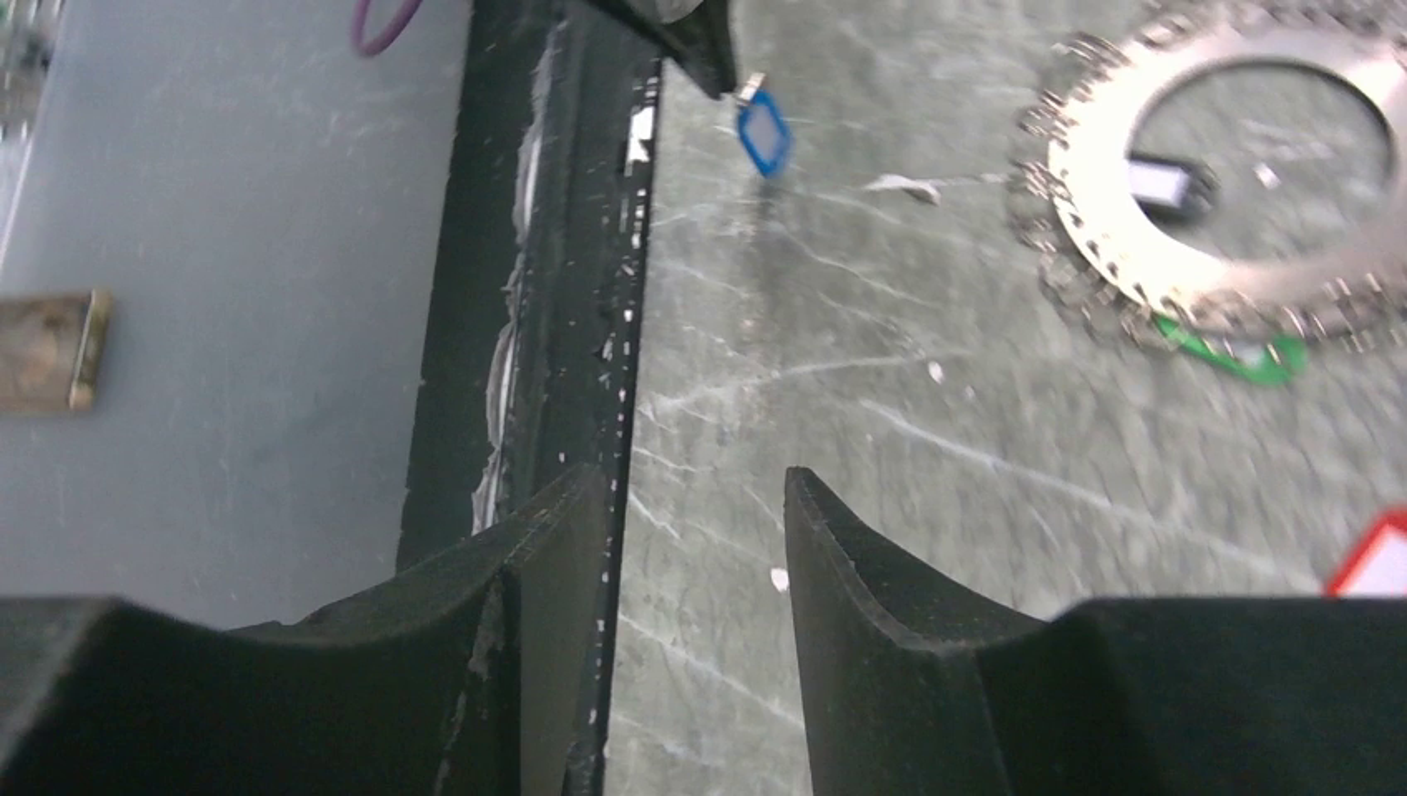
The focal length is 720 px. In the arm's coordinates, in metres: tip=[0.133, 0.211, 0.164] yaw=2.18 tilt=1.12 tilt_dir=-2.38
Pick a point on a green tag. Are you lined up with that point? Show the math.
Green tag: pixel (1253, 364)
Where the gripper would land if lowered straight down: (816, 523)
Gap right in the picture: about 0.162 m
Gap up in the picture: about 0.054 m
Picture right, in the arm's axes = (cos(yaw), sin(yaw)) = (cos(2.18), sin(2.18)) = (-0.572, 0.820)
Picture up, in the arm's axes = (-sin(yaw), cos(yaw)) = (-0.820, -0.572)
Move = gap right * picture right + gap up * picture up = 0.162 * (-0.572, 0.820) + 0.054 * (-0.820, -0.572) = (-0.137, 0.102) m
Target = tip + move = (0.133, 0.211) + (-0.137, 0.102) = (-0.004, 0.313) m
Distance to move = sqrt((-0.137)^2 + 0.102^2) = 0.171 m
Lined up (within 0.02 m)? 0.171 >= 0.02, so no
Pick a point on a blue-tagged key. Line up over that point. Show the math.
Blue-tagged key: pixel (764, 131)
Where the gripper would land if lowered straight down: (816, 523)
Gap right in the picture: about -0.010 m
Gap up in the picture: about 0.157 m
Picture right, in the arm's axes = (cos(yaw), sin(yaw)) = (cos(2.18), sin(2.18)) = (-0.572, 0.820)
Picture up, in the arm's axes = (-sin(yaw), cos(yaw)) = (-0.820, -0.572)
Move = gap right * picture right + gap up * picture up = -0.010 * (-0.572, 0.820) + 0.157 * (-0.820, -0.572) = (-0.123, -0.098) m
Target = tip + move = (0.133, 0.211) + (-0.123, -0.098) = (0.010, 0.113) m
Distance to move = sqrt((-0.123)^2 + (-0.098)^2) = 0.157 m
Already lined up (within 0.02 m)? 0.157 >= 0.02, so no
